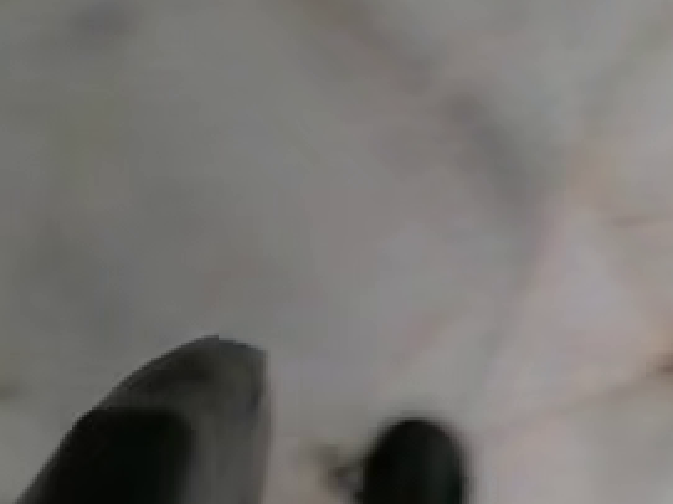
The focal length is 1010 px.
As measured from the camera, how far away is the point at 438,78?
66.1cm

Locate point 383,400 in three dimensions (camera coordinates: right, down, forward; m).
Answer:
(0.032, 0.098, 0.658)

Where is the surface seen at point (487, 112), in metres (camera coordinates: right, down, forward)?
(0.099, -0.089, 0.653)

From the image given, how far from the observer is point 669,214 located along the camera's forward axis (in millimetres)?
635

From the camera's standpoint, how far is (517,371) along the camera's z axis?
64.6 cm

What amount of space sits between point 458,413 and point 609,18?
0.891ft

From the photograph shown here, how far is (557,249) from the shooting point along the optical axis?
0.643m

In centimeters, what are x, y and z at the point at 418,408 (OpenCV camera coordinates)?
(5.4, 10.3, 65.4)

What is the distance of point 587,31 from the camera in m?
0.646

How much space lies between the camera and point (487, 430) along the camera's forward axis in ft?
2.127

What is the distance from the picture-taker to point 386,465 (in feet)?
2.144

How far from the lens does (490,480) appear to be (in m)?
0.648

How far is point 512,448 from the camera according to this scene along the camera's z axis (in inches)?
25.44
